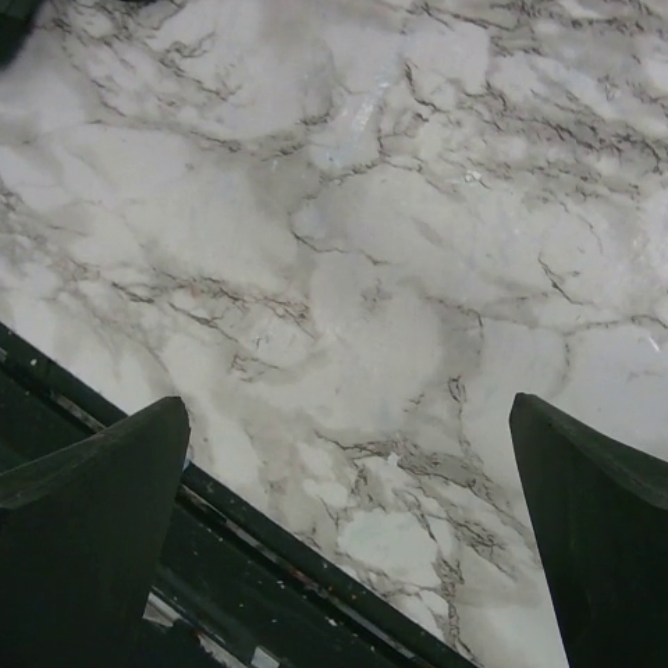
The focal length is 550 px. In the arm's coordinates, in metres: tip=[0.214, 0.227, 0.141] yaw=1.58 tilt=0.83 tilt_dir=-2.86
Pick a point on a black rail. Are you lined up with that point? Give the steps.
Black rail: at (48, 404)
Spot straight below the gripper: (432, 354)
Error right in the image ≈ -0.249 m
Error up in the image ≈ -0.038 m
Image right, in the arm's axes = (cos(yaw), sin(yaw)) = (cos(1.58), sin(1.58)) = (-0.009, 1.000)
Image up, in the arm's axes = (-sin(yaw), cos(yaw)) = (-1.000, -0.009)
Move = error right × image right + error up × image up = -0.249 × (-0.009, 1.000) + (-0.038) × (-1.000, -0.009) = (0.040, -0.249) m
Goal = tip + move = (0.214, 0.227) + (0.040, -0.249) = (0.254, -0.022) m
Length of the move = √(0.040² + (-0.249)²) = 0.252 m
Lined up (within 0.02 m)? 0.252 ≥ 0.02, so no
